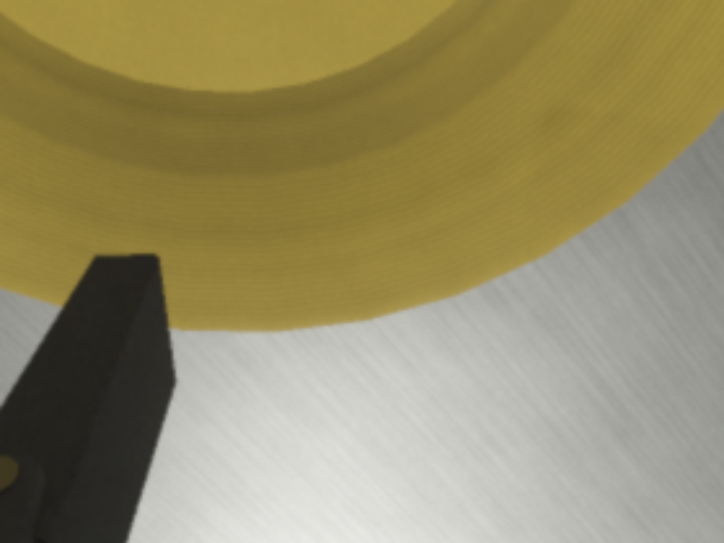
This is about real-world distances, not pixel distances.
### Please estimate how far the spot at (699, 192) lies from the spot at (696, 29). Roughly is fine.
roughly 40 mm

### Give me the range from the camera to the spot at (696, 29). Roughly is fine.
roughly 162 mm

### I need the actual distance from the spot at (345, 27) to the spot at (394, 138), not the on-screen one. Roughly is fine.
roughly 21 mm

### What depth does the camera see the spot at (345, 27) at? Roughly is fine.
roughly 176 mm

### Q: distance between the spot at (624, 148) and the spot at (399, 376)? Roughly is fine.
roughly 73 mm

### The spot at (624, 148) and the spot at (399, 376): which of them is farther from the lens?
the spot at (399, 376)

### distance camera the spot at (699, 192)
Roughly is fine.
roughly 194 mm

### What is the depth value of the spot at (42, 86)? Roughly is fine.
roughly 182 mm

